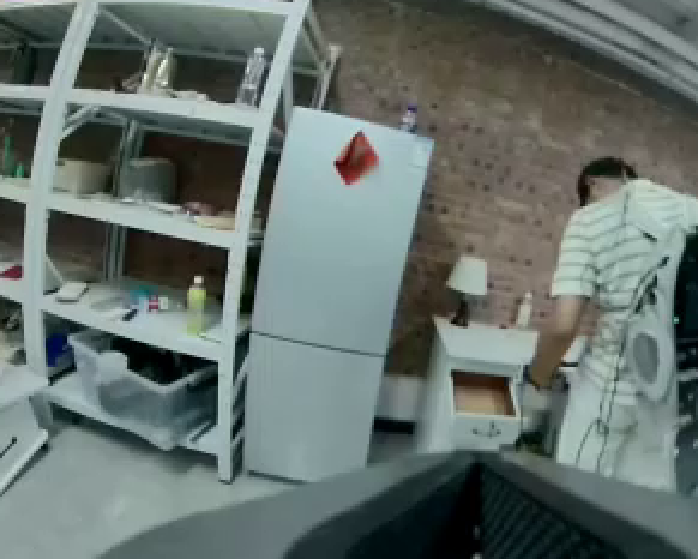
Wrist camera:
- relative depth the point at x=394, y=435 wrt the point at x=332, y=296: 0.7 metres
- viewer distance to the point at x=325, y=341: 1.4 metres
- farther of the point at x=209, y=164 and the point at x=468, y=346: the point at x=209, y=164
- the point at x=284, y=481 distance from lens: 1.6 metres
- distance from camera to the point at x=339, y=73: 1.9 metres
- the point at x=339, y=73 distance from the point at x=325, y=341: 1.4 metres
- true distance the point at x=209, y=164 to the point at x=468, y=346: 1.6 metres
